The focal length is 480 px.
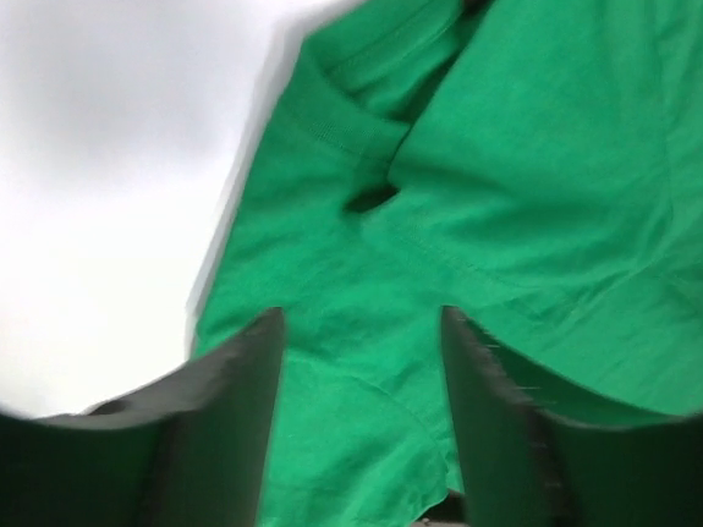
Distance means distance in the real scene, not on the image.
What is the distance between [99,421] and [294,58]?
0.147 metres

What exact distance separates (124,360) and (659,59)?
0.278 metres

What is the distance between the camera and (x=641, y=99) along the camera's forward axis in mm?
220

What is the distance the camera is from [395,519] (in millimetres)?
329

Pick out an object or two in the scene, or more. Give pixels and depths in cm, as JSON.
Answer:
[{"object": "green t-shirt", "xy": [521, 185], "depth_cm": 22.5}]

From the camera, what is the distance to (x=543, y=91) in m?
0.202

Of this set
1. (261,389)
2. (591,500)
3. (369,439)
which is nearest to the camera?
(591,500)

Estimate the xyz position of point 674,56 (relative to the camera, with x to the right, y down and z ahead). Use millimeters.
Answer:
(149, -95, 213)

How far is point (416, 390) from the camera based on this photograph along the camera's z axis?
0.278m

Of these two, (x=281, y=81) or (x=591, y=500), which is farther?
(x=281, y=81)

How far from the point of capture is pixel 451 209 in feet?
0.717

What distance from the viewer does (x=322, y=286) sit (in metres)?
0.220

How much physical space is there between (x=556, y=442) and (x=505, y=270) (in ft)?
0.655

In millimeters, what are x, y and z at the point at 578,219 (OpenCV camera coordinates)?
(121, -23, 249)

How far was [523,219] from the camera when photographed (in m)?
0.236

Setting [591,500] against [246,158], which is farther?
[246,158]

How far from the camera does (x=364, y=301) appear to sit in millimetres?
231

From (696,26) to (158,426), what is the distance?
266mm
